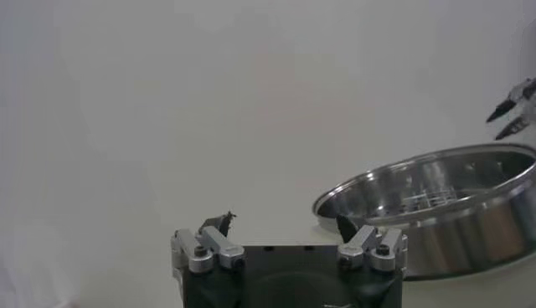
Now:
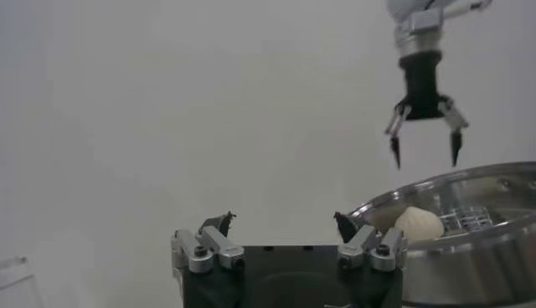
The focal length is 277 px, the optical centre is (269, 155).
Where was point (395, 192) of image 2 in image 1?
[370, 174]
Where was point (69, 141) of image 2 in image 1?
[33, 118]
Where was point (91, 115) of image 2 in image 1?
[57, 91]
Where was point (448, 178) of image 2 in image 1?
[419, 160]
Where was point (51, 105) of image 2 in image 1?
[11, 79]
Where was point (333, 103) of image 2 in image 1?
[312, 85]
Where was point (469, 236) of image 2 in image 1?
[434, 211]
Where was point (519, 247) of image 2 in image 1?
[479, 221]
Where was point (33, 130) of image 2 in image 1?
out of view
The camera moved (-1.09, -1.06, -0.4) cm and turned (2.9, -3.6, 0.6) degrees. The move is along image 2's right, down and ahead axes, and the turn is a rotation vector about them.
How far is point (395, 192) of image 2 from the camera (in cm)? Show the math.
Match in image 1: (370, 174)
Lens distortion: small
Without the rotation = (370, 174) rotated by (-2.9, 3.6, -0.6) degrees = (391, 188)
Shift in x = 391 - 395 = -4 px, too small to triangulate
Depth ≈ 51.8 cm
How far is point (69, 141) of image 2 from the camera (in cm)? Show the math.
Match in image 1: (33, 118)
Lens distortion: small
Without the rotation = (33, 118) rotated by (-2.9, 3.6, -0.6) degrees = (62, 136)
Shift in x = 62 - 69 = -7 px, too small to triangulate
Depth ≈ 54.6 cm
